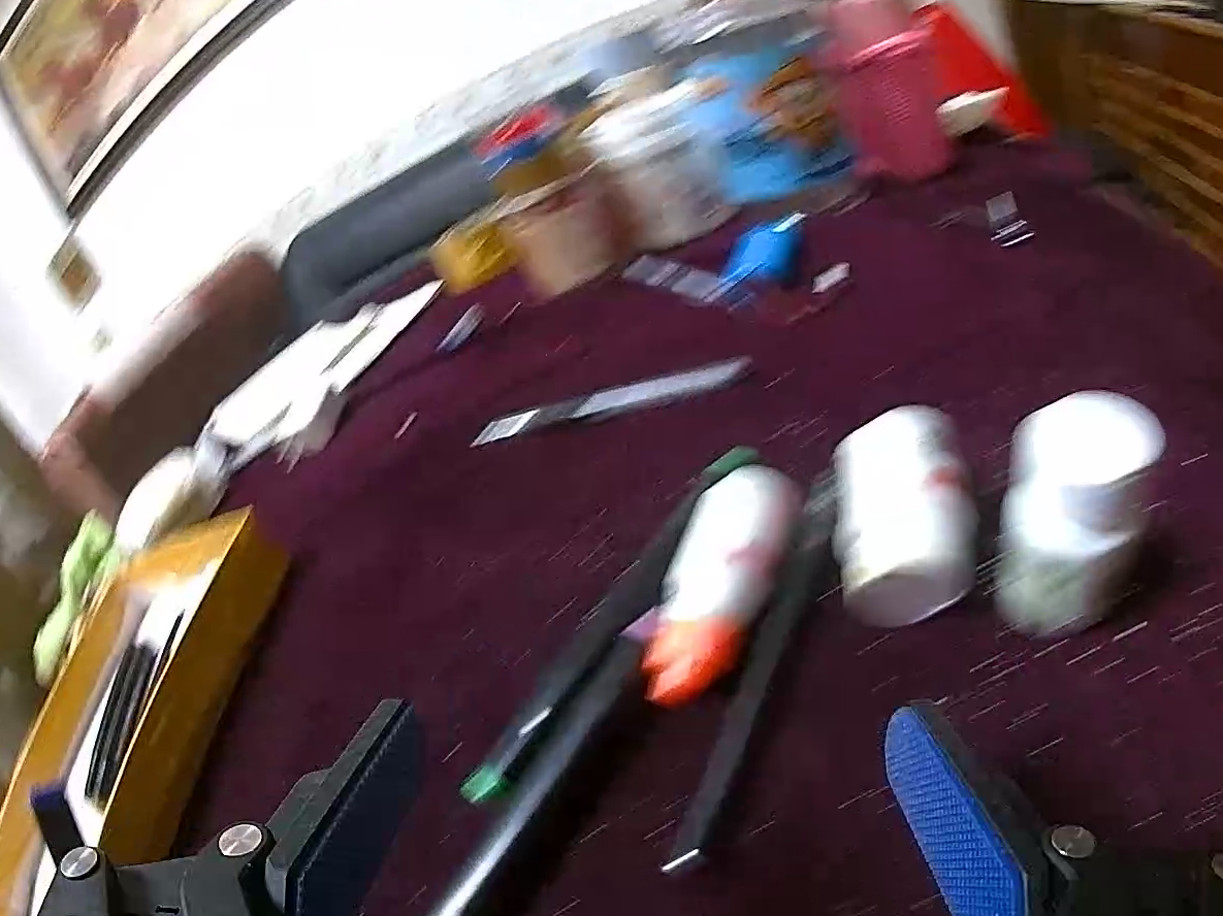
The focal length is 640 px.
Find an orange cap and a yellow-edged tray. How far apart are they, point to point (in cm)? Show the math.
Orange cap: pixel (683, 657), depth ≈ 17.2 cm
Yellow-edged tray: pixel (190, 694), depth ≈ 24.9 cm
Difference in the image plane ≈ 24.3 cm
Depth difference = 24.9 - 17.2 = 7.7 cm
Total distance = √(difference in the image plane² + depth difference²) = √(24.3² + 7.7²) = 25.5 cm
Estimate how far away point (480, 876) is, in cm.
15.2
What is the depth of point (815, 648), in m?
0.18
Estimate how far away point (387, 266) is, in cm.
145.7
